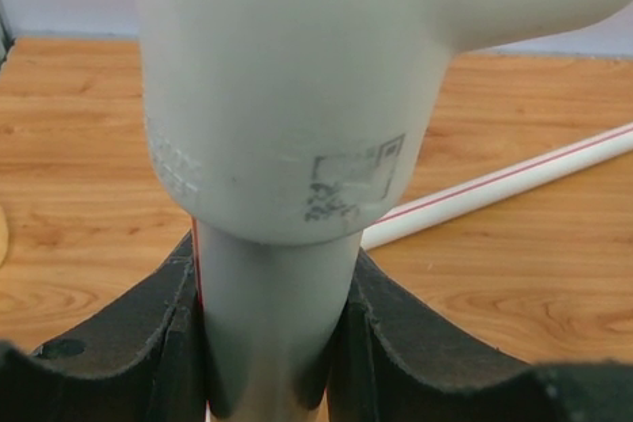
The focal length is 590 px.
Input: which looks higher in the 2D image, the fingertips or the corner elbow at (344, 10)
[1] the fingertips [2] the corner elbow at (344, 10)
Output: [2]
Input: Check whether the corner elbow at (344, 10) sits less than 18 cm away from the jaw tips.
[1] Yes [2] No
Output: [1]
